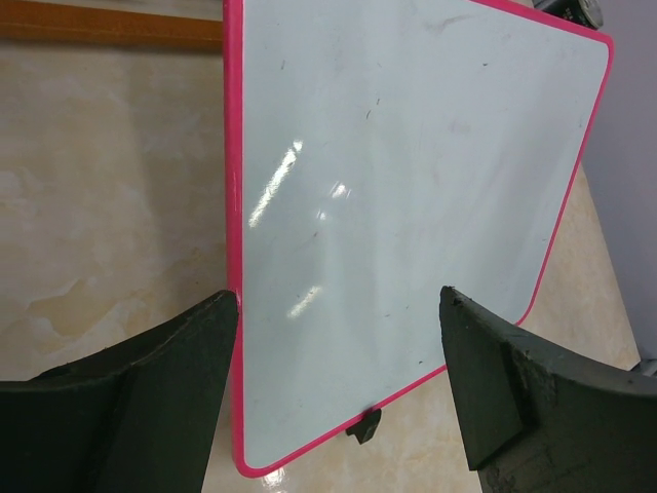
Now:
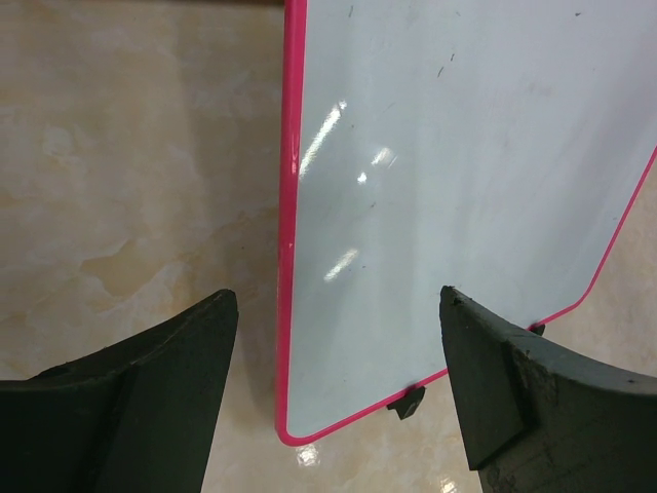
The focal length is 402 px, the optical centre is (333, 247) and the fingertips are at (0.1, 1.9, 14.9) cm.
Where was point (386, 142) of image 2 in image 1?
[327, 177]
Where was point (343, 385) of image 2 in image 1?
[299, 411]
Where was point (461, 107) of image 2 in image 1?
[391, 144]
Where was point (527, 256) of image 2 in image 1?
[468, 276]
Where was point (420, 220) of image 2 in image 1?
[365, 246]
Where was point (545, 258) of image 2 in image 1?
[485, 277]
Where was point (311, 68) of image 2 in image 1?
[251, 112]
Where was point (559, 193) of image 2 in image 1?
[490, 219]
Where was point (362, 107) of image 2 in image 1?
[301, 145]
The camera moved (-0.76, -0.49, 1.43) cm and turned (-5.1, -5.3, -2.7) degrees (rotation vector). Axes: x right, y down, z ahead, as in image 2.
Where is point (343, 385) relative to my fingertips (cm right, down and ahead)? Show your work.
In image 1: (299, 411)
Lens distortion: small
Without the rotation = (299, 411) rotated by (5.1, 5.3, 2.7) degrees = (330, 369)
Parallax in y = 369 - 385 = -16 px
Pixels from centre = 369 - 247 = 122 px
Depth = (focal length * move down - pixels from centre * move ahead) / parallax = (402 * (-0.49) - 122 * 1.43) / (-16) = (-196.98 - 174.46) / (-16) = -371.44 / (-16) = 23.2 cm
Right of the camera = (x - centre x) * depth / focal length = (343 - 333) * 23.2 / 402 = 0.6 cm
Down from the camera = (y - centre y) * depth / focal length = (385 - 247) * 23.2 / 402 = 8.0 cm
From the fingertips = (right, down, depth) - fingertips = (0.6, 8.0, 23.2) - (0.1, 1.9, 14.9) = (0.5, 6.1, 8.3) cm
Between the fingers? no
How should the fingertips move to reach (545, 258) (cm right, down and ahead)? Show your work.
In image 1: (485, 277)
Lens distortion: small, but the parallax is too slight for a reliable depth
Estimated depth ≈ 31.3 cm
Right of the camera = (x - centre x) * depth / focal length = (545 - 333) * 31.3 / 402 = 16.5 cm
Down from the camera = (y - centre y) * depth / focal length = (258 - 247) * 31.3 / 402 = 0.9 cm
From the fingertips = (right, down, depth) - fingertips = (16.5, 0.9, 31.3) - (0.1, 1.9, 14.9) = (16.4, -1.0, 16.4) cm
Between the fingers? no
